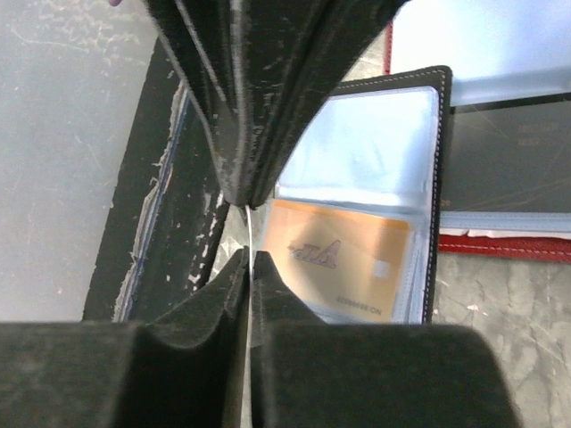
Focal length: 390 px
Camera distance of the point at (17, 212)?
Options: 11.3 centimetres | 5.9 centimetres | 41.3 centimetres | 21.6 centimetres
41.3 centimetres
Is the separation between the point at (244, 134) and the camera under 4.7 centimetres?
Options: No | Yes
No
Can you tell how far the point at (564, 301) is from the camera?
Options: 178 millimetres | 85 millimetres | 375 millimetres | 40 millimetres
178 millimetres
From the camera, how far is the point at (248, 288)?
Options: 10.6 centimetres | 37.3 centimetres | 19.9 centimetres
10.6 centimetres
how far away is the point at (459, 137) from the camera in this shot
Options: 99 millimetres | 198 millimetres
198 millimetres
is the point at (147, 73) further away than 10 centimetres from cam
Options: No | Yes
Yes
